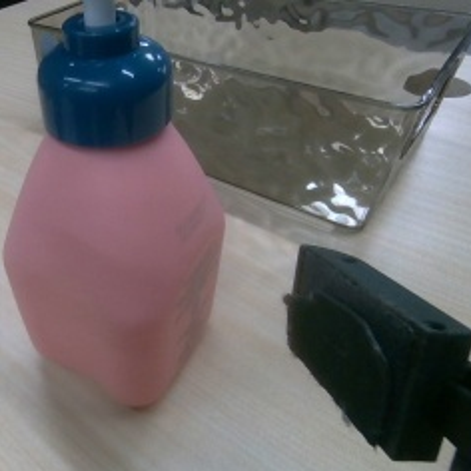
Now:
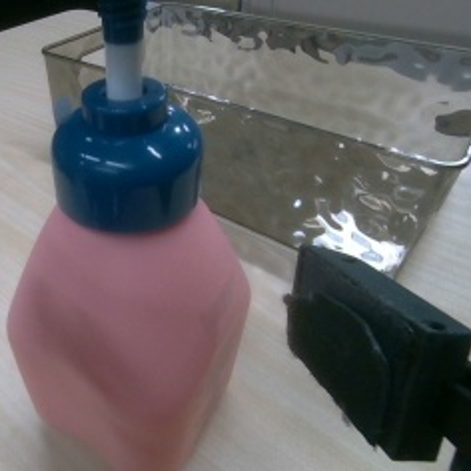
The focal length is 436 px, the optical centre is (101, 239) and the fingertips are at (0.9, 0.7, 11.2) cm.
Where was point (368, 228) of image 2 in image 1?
[341, 180]
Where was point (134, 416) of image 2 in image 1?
[121, 323]
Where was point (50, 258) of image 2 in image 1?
[41, 181]
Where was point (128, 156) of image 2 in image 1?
[105, 76]
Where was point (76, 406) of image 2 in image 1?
[69, 325]
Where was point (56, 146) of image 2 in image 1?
[42, 74]
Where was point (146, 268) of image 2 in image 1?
[124, 181]
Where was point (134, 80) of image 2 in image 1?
[109, 10]
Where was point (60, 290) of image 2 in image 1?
[50, 211]
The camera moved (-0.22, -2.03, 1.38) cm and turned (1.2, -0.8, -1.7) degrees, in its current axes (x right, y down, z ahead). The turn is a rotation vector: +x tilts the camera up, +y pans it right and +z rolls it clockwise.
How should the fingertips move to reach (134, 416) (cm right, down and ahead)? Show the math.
In image 1: (121, 323)
Lens distortion: small
Without the rotation = (121, 323) rotated by (-1.2, 0.8, 1.7) degrees = (125, 333)
Shift in y = 333 − 416 = -83 px
Pixels from centre = 333 − 239 = 94 px
Depth = (focal length × move down − pixels from centre × move ahead) ÷ shift = (436 × (-2.03) − 94 × 1.38) ÷ (-83) = (-885.08 − 129.72) ÷ (-83) = -1014.8 ÷ (-83) = 12.2 cm
Right of the camera = (x − centre x) × depth ÷ focal length = (134 − 101) × 12.2 ÷ 436 = 0.9 cm
Down from the camera = (y − centre y) × depth ÷ focal length = (416 − 239) × 12.2 ÷ 436 = 5.0 cm
Offset = (right, down, depth) − fingertips = (0.9, 5.0, 12.2) − (0.9, 0.7, 11.2) = (0.0, 4.3, 1.0) cm
If I closed now, would that point be between the fingertips? no
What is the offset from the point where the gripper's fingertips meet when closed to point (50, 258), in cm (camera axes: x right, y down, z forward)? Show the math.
In image 1: (41, 181)
Lens distortion: small
Without the rotation = (41, 181) rotated by (-1.2, 0.8, 1.7) degrees = (49, 189)
Shift in y = 189 − 258 = -69 px
Pixels from centre = 189 − 239 = -50 px
Depth = (focal length × move down − pixels from centre × move ahead) ÷ shift = (436 × (-2.03) − (-50) × 1.38) ÷ (-69) = (-885.08 − (-69)) ÷ (-69) = -816.08 ÷ (-69) = 11.8 cm
Right of the camera = (x − centre x) × depth ÷ focal length = (50 − 101) × 11.8 ÷ 436 = -1.4 cm
Down from the camera = (y − centre y) × depth ÷ focal length = (258 − 239) × 11.8 ÷ 436 = 0.5 cm
Offset = (right, down, depth) − fingertips = (-1.4, 0.5, 11.8) − (0.9, 0.7, 11.2) = (-2.3, -0.2, 0.6) cm
If I closed now, would that point be between the fingertips? maybe
